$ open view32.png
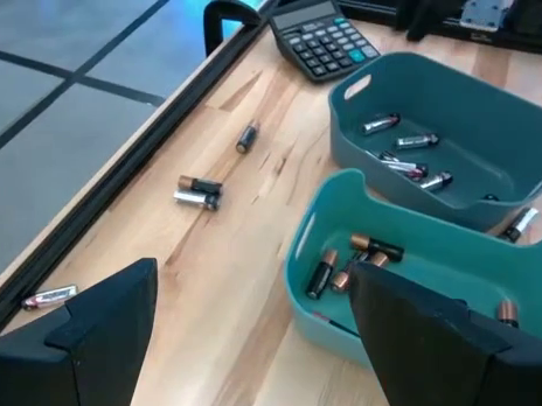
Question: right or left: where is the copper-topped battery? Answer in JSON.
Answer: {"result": "right"}

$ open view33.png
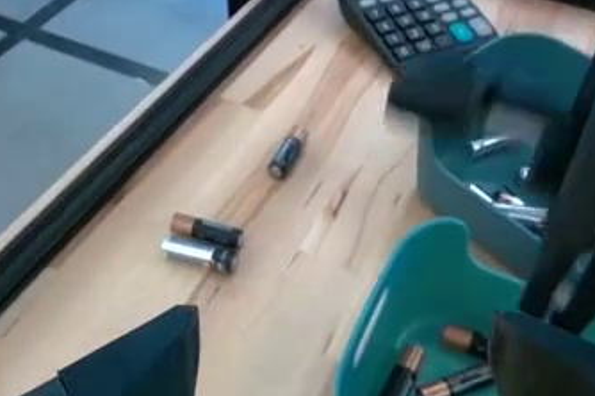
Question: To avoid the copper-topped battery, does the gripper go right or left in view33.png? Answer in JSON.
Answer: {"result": "left"}

